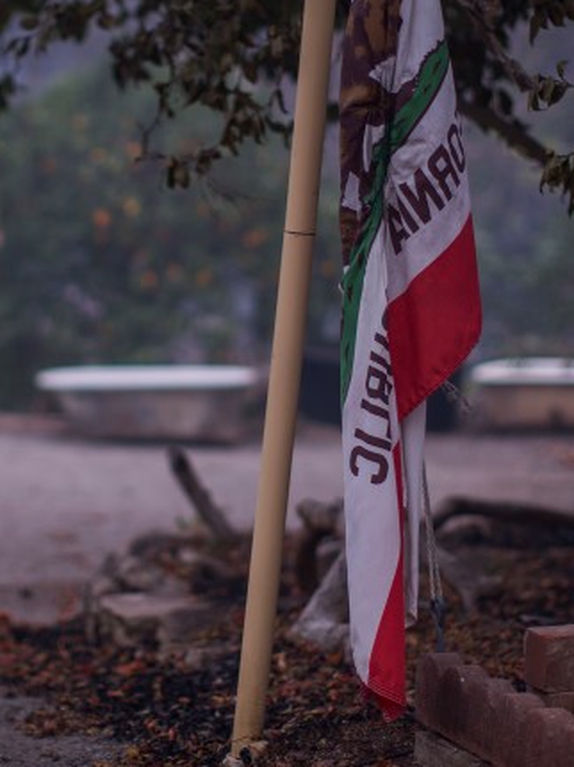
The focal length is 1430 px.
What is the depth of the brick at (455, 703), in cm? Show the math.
Edge pixels: (451, 655), (451, 739)
Real span ≈ 22.4 cm
Span in pixels = 739 - 655 = 84 px
Depth = focal length * real span / span in pixels = 1430 * 22.4 / 84 = 381.3 cm
